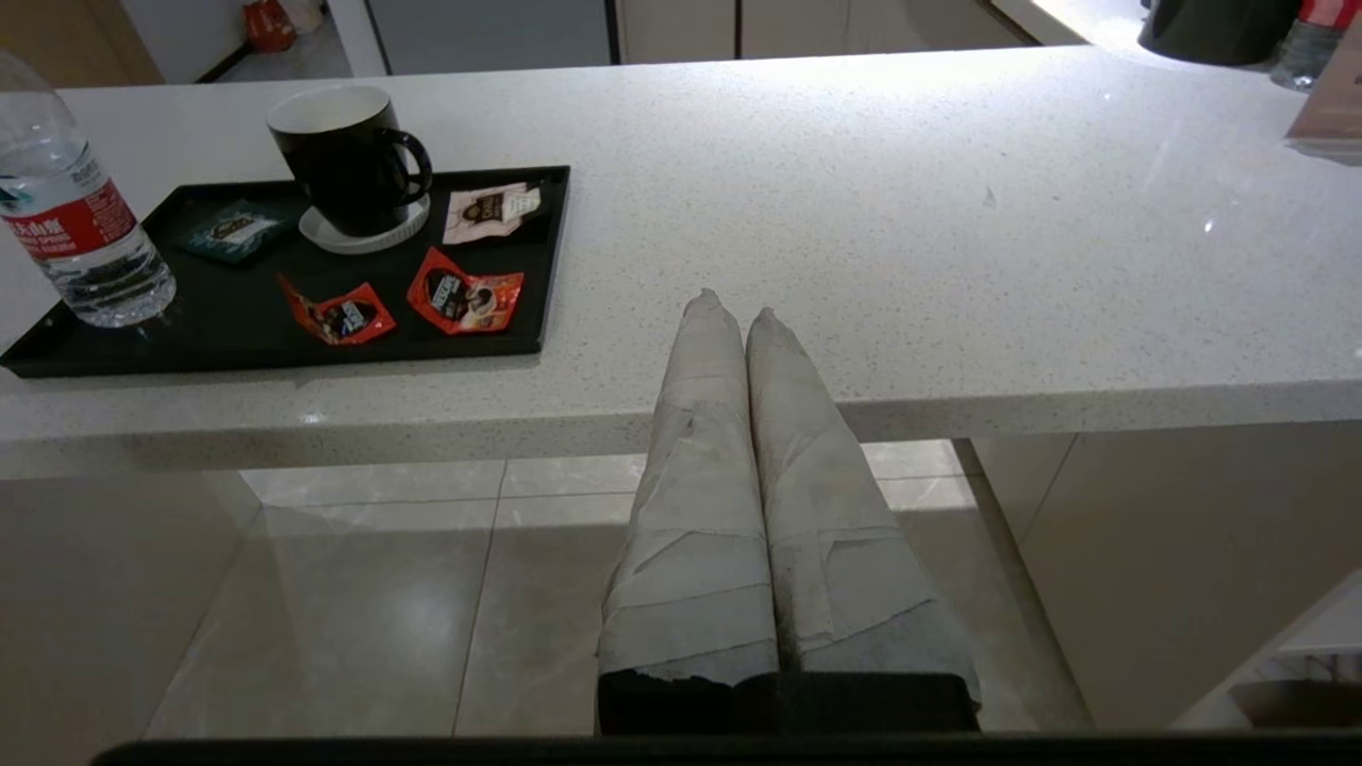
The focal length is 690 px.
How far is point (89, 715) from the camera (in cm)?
107.6
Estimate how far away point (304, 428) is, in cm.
42.1
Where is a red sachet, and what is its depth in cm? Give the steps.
Position in the image: (465, 304)
Edges: (413, 282), (513, 311)
Size in pixels = sqrt((513 - 413)^2 + (311 - 282)^2) = 104 px
Physical size ≈ 6.9 cm
Depth = focal length * physical size / size in pixels = 690 * 6.9 / 104 = 45.8 cm
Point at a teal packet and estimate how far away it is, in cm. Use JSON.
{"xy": [248, 225], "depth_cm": 56.9}
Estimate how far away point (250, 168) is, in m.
0.654
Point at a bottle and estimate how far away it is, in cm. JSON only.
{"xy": [68, 216], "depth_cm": 43.7}
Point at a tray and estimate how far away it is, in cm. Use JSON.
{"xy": [225, 328], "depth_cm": 47.0}
